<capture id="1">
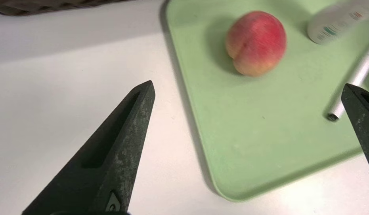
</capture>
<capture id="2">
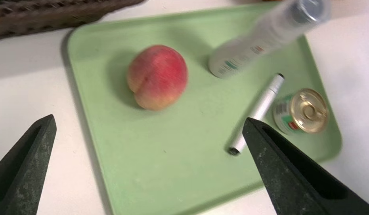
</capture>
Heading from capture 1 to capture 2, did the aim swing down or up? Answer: Up.
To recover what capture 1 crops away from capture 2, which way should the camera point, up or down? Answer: Up.
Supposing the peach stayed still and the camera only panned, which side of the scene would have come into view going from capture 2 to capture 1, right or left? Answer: Left.
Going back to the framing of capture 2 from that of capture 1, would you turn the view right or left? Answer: Right.
